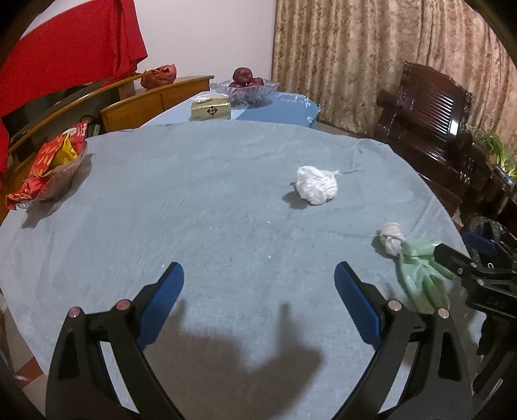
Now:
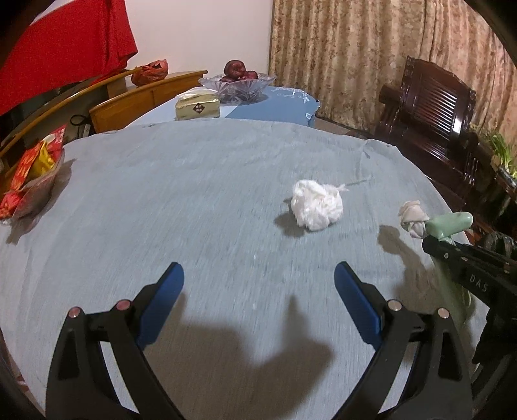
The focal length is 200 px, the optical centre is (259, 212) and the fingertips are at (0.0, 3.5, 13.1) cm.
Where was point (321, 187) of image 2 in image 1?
[319, 171]
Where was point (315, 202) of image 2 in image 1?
[315, 181]
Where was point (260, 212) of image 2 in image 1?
[271, 192]
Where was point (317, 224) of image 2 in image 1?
[317, 198]
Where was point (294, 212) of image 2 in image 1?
[298, 190]
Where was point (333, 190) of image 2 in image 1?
[329, 174]
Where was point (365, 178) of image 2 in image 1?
[357, 169]
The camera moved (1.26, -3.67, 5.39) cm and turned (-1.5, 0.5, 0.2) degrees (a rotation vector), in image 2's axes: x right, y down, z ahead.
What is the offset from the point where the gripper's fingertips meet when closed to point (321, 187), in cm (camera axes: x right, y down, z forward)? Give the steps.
Same point in image 1: (319, 171)
Lens distortion: small
Corrected for the turn = (319, 171) rotated by (1.5, -0.5, -0.2) degrees = (317, 165)
Disparity in y = 165 − 187 = -22 px
Pixels from centre = 165 − 212 = -47 px
Depth = (focal length × move down − pixels from centre × move ahead) / disparity = (200 × (-3.67) − (-47) × 5.39) / (-22) = (-734 − (-253.33)) / (-22) = -480.67 / (-22) = 21.8 cm
Right of the camera ≈ 7.1 cm
Down from the camera ≈ -2.8 cm
From the fingertips = (right, down, depth) − fingertips = (7.1, -2.8, 21.8) − (0.0, 3.5, 13.1) = (7.1, -6.3, 8.7) cm
Would closing now pinch that exact spot? no
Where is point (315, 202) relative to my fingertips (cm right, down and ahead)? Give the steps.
Same point in image 1: (315, 181)
Lens distortion: small
Corrected for the turn = (315, 181) rotated by (1.5, -0.5, -0.2) degrees = (313, 176)
Disparity in y = 176 − 202 = -26 px
Pixels from centre = 176 − 212 = -36 px
Depth = (focal length × move down − pixels from centre × move ahead) / disparity = (200 × (-3.67) − (-36) × 5.39) / (-26) = (-734 − (-194.04)) / (-26) = -539.96 / (-26) = 20.8 cm
Right of the camera ≈ 6.0 cm
Down from the camera ≈ -1.1 cm
From the fingertips = (right, down, depth) − fingertips = (6.0, -1.1, 20.8) − (0.0, 3.5, 13.1) = (6.0, -4.6, 7.7) cm
Would closing now pinch that exact spot? no
